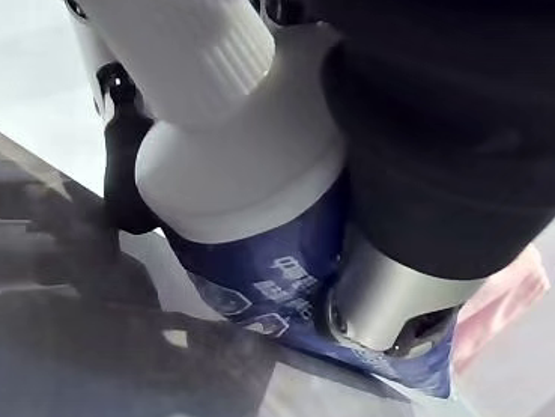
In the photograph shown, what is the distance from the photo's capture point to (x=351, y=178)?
66 mm

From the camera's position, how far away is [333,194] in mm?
69

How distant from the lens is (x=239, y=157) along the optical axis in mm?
69

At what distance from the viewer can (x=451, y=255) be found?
6.9 cm

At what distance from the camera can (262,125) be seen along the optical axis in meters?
0.069

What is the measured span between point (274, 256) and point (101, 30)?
4.3 cm

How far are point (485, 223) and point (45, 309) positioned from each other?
6.8 cm

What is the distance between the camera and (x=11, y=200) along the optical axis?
10.4 centimetres

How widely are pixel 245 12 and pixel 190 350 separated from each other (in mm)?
74

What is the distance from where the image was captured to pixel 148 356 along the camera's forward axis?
3.76 inches

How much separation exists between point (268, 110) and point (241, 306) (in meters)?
0.037

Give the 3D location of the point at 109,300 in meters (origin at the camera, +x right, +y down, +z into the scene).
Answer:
(-0.032, 0.018, 0.091)

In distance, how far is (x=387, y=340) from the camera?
93 millimetres

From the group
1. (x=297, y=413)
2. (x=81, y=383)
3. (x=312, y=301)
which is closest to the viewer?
(x=81, y=383)

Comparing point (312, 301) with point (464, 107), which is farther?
point (312, 301)

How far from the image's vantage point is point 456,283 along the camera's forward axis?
76 millimetres

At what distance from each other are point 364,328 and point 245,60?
0.056 meters

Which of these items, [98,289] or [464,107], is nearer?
[464,107]

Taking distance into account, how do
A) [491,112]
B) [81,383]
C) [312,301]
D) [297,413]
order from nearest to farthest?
[491,112] < [81,383] < [312,301] < [297,413]

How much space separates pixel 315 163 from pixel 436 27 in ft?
0.092

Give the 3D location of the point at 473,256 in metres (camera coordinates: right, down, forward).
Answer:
(0.030, 0.007, 0.069)

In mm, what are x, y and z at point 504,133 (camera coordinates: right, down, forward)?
(26, -8, 49)

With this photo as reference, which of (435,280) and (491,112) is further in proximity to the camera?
(435,280)
